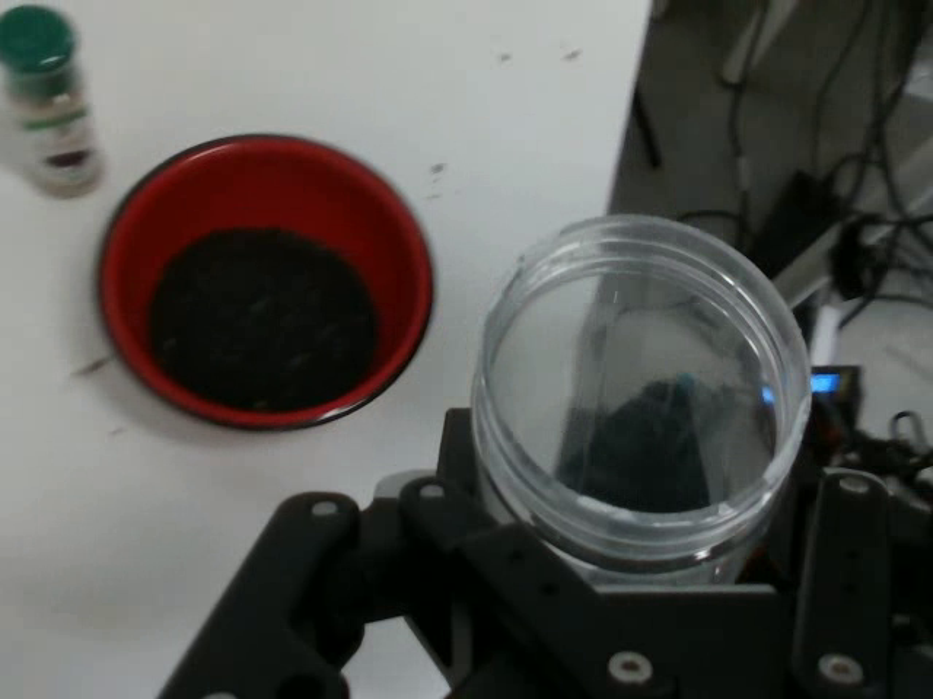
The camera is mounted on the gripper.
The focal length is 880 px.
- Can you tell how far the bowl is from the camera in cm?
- 44.0 centimetres.
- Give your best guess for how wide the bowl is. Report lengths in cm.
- 14.9 centimetres.
